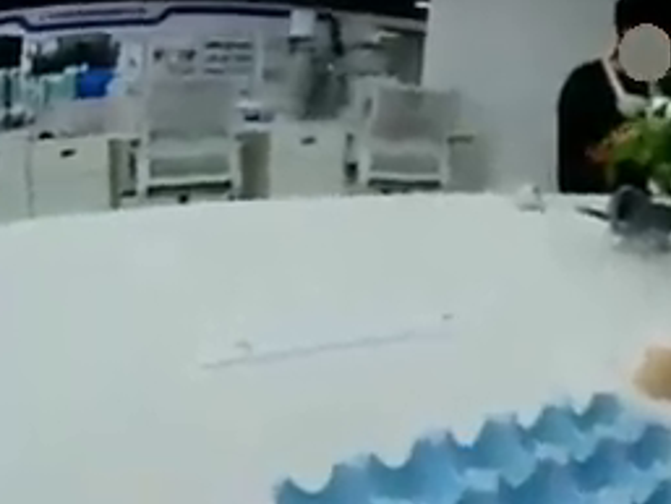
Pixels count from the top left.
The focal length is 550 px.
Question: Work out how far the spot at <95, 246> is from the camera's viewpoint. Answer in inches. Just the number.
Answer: 29.6

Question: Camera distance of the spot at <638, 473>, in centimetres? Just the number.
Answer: 26.2

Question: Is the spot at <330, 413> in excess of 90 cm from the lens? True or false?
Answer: False.

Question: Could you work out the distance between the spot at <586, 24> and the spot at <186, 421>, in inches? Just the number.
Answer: 140.4

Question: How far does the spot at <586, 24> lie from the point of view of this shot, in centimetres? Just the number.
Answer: 309.6

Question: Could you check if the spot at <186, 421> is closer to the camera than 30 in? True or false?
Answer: True.

